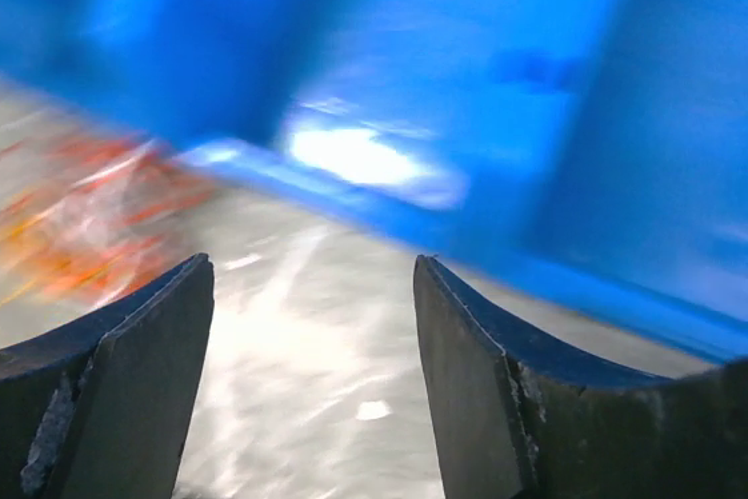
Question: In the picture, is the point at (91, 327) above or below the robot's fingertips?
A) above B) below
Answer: B

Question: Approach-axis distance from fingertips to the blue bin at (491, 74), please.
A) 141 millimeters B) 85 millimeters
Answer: A

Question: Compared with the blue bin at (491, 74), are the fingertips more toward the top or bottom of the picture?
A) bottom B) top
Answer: A

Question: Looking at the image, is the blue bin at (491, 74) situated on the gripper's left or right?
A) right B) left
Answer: A

